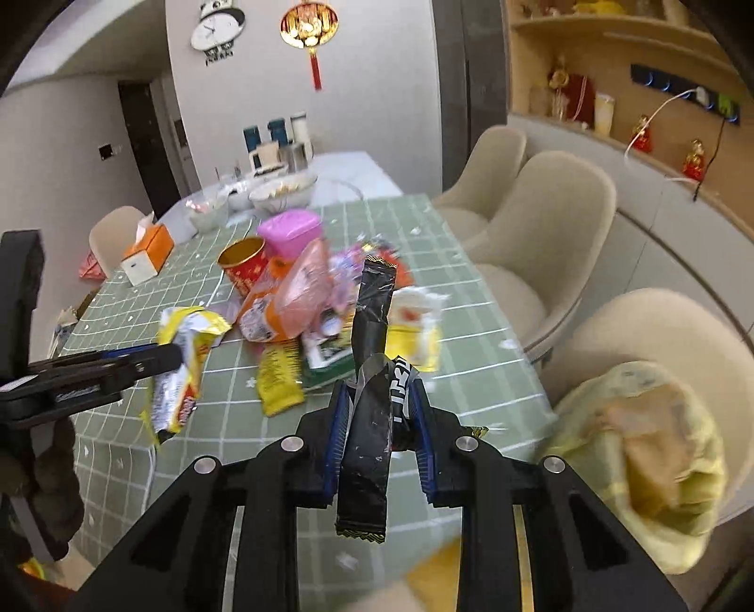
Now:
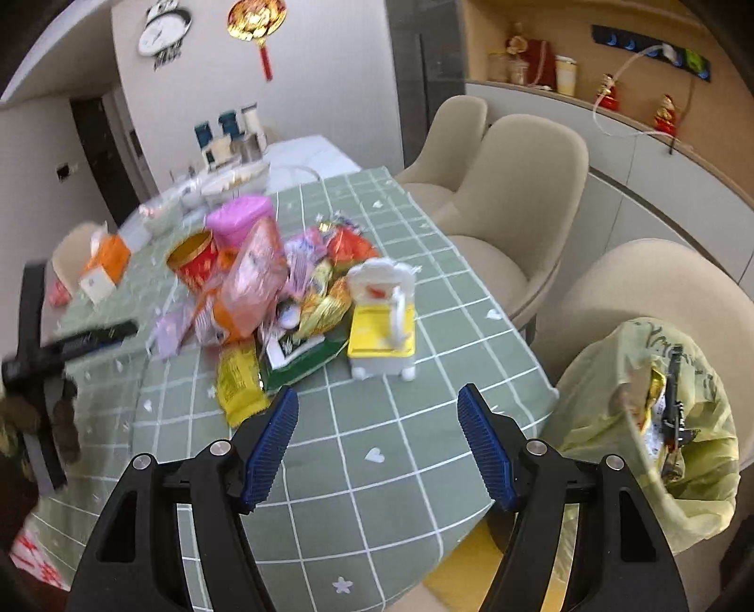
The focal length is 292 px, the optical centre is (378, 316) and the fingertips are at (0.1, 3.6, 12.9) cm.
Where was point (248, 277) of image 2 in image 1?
[300, 289]
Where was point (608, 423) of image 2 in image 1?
[580, 444]
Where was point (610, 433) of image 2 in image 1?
[582, 452]
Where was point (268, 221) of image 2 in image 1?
[322, 241]
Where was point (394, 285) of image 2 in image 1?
[424, 310]
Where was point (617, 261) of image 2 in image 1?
[623, 308]
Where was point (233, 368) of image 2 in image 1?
[275, 364]
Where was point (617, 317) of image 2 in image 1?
[619, 358]
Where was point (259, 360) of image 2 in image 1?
[300, 360]
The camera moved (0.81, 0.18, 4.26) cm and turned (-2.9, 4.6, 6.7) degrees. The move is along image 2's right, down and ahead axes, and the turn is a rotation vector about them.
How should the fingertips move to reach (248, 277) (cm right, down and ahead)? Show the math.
Match in image 1: (300, 289)
Lens distortion: too large to triangulate
Depth by eye ~ 22.3 cm
Right of the camera ~ -10.7 cm
Down from the camera ~ -3.2 cm
Offset = (right, down, depth) - fingertips = (-10.7, -3.2, 22.3) - (0.1, 3.6, 12.9) = (-10.8, -6.8, 9.4) cm
If I closed now, would that point be between the fingertips? no
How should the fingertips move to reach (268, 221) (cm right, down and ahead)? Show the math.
Match in image 1: (322, 241)
Lens distortion: too large to triangulate
Depth by eye ~ 23.8 cm
Right of the camera ~ -9.8 cm
Down from the camera ~ -8.6 cm
Offset = (right, down, depth) - fingertips = (-9.8, -8.6, 23.8) - (0.1, 3.6, 12.9) = (-9.9, -12.2, 10.9) cm
If I closed now, would that point be between the fingertips? no
